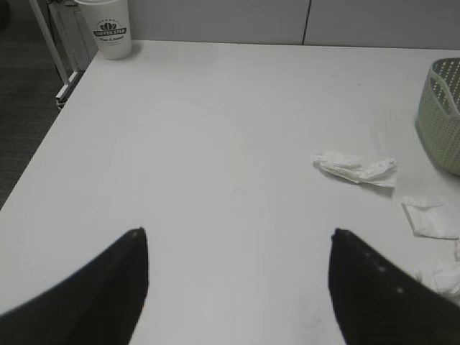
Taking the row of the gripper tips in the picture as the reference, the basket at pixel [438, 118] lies above it.
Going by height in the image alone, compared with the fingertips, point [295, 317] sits lower.
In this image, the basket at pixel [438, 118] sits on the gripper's right.
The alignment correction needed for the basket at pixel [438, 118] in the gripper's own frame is 25.6 cm to the right and 3.4 cm down.
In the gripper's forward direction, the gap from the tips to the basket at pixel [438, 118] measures 33.9 cm.
